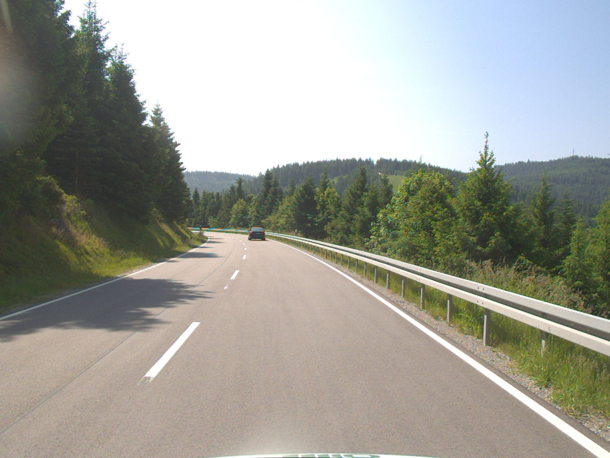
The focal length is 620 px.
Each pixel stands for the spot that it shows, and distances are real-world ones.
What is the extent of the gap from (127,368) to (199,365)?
0.78 meters

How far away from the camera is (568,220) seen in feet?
184

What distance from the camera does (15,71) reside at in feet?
61.4

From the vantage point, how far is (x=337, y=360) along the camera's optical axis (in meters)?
7.26

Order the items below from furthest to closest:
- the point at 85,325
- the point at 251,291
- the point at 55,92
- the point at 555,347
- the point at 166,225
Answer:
the point at 166,225 → the point at 55,92 → the point at 251,291 → the point at 85,325 → the point at 555,347

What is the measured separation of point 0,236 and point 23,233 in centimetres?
194

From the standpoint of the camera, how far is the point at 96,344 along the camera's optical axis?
8.20m

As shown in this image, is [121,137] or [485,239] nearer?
[485,239]

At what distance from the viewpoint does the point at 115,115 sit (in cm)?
3819

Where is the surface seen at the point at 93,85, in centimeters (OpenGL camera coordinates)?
(-1394, 903, -4041)

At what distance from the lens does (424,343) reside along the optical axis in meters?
8.41

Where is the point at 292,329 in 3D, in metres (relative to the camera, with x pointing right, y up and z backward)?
(-0.19, -1.48, -9.47)

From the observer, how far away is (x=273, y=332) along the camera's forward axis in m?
9.12

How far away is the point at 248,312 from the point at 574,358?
6235 mm

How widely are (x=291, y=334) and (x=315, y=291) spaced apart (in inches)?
247

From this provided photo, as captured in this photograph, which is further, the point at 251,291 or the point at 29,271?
the point at 29,271

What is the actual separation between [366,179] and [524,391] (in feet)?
204

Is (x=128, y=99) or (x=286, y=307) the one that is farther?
(x=128, y=99)

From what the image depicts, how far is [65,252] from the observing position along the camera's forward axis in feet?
76.5

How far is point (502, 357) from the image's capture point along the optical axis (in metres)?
7.77

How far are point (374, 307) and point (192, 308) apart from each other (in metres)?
3.56

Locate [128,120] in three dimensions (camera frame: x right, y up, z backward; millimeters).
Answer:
(-10884, 6334, -37733)

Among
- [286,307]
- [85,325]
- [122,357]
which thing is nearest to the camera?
[122,357]
